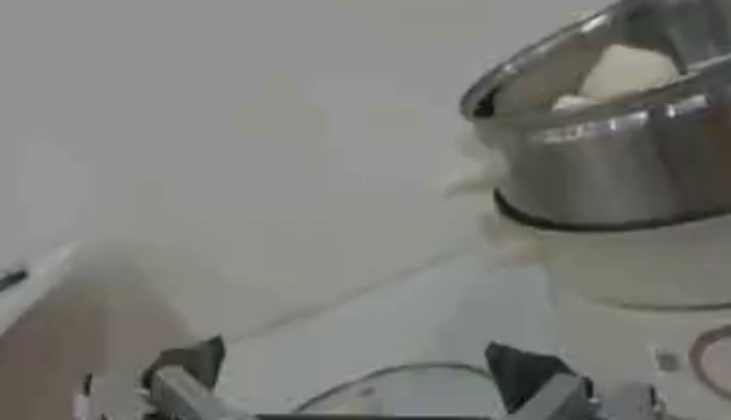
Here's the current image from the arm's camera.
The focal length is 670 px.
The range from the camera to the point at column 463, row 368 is 23.3in.
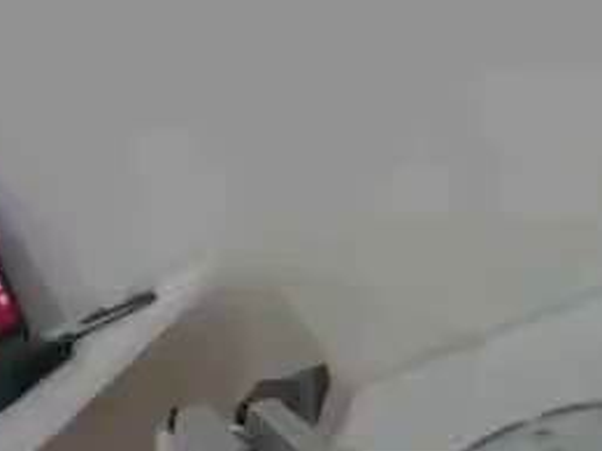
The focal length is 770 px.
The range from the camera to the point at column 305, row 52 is 30.6in.
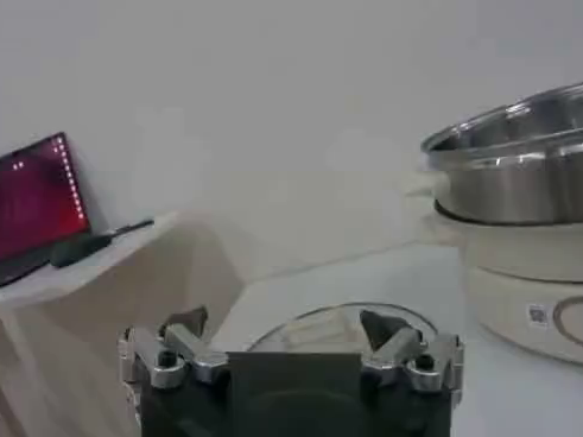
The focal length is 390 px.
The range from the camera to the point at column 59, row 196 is 34.0in.
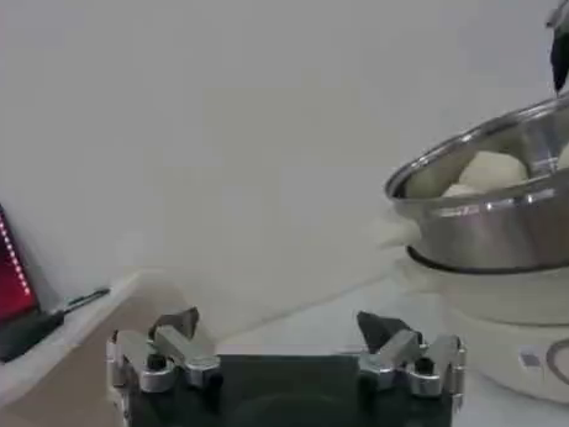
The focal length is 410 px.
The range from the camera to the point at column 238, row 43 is 27.4in.
